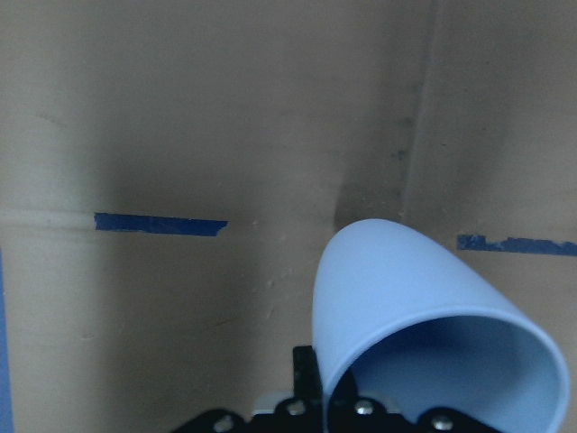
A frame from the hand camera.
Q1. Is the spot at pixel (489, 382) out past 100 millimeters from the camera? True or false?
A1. True.

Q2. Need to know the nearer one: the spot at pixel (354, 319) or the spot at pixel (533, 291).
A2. spot at pixel (354, 319)

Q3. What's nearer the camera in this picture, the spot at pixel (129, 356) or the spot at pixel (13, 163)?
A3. spot at pixel (13, 163)

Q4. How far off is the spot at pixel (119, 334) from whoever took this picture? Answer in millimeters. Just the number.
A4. 256

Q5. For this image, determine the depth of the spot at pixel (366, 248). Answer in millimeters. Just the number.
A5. 184

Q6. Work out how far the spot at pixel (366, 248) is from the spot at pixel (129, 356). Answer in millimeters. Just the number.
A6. 171

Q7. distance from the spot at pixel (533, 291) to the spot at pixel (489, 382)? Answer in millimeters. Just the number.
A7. 153

